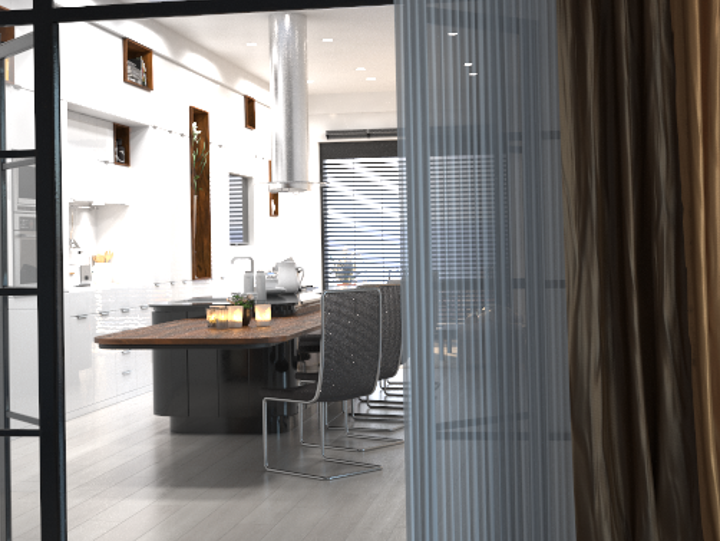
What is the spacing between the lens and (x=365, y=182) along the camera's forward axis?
57.6ft

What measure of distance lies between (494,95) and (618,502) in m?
1.36

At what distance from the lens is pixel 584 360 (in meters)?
3.97

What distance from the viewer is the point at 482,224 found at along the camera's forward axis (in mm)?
4162

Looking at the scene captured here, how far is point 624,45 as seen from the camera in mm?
3983

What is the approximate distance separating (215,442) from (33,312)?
12.1ft

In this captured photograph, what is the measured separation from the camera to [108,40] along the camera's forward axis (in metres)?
10.4

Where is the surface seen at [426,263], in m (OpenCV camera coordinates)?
(0.22, -0.02, 4.22)

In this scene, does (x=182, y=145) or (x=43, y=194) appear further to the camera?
(x=182, y=145)

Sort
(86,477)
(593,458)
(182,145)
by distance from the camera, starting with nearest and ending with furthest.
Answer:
1. (593,458)
2. (86,477)
3. (182,145)

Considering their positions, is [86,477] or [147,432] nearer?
[86,477]

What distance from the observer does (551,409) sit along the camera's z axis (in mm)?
4164

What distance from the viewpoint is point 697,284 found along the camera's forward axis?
13.0 feet

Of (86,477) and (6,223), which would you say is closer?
(6,223)

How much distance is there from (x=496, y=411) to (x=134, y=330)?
351 cm

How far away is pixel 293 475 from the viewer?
23.0 ft

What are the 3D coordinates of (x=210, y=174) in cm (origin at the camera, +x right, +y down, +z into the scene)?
(-159, -102, 1341)

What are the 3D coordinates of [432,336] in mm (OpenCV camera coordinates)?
(237, 216, 4199)

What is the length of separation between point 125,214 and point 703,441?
8.26 meters

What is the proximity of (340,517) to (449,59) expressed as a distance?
254 centimetres

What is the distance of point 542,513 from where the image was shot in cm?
414

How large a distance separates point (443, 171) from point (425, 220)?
17 cm

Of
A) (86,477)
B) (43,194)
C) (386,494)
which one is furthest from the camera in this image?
(86,477)
